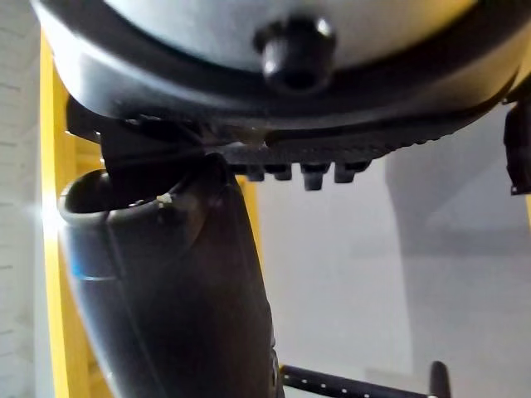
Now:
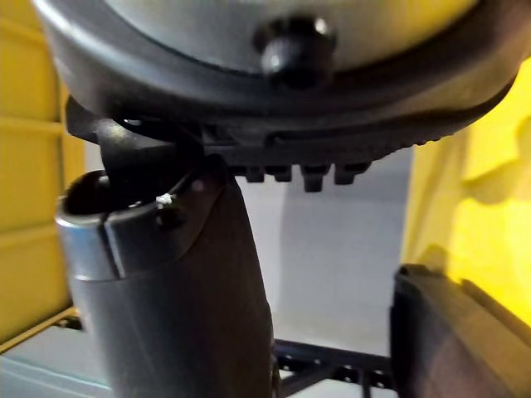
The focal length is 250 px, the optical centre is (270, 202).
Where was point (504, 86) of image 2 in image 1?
on the gripper
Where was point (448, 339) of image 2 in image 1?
out of view
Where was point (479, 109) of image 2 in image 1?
on the gripper
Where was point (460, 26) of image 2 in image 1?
on the gripper
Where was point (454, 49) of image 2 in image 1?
on the gripper
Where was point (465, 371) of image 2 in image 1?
out of view
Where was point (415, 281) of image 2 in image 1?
out of view
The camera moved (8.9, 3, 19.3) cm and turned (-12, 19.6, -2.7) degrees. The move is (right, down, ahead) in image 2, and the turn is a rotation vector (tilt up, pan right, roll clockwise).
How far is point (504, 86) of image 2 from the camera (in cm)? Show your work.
Match in image 1: it moves with the camera, so can't triangulate
Depth by eye ≈ 6.2 cm
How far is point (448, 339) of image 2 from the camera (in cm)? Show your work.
Match in image 1: out of view, so can't triangulate
Depth by eye ≈ 11.2 cm
